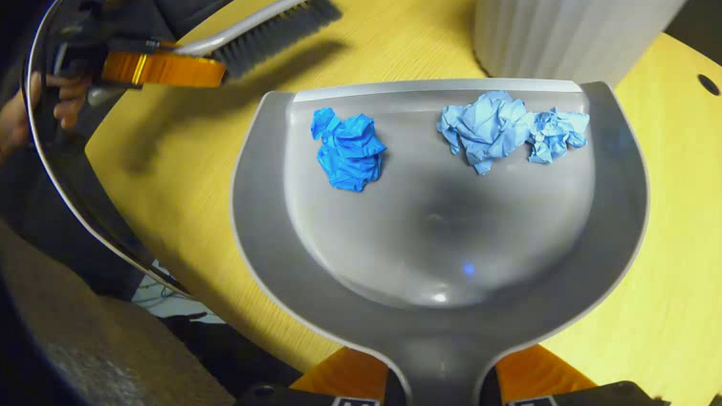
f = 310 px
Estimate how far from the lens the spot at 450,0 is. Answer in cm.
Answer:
26.6
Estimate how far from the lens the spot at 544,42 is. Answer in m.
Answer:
0.138
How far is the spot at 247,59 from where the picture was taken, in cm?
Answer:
18.7
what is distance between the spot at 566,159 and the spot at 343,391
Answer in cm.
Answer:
16.5
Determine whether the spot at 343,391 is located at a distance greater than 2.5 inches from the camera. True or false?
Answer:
True.
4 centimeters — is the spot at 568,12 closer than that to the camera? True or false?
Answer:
False.
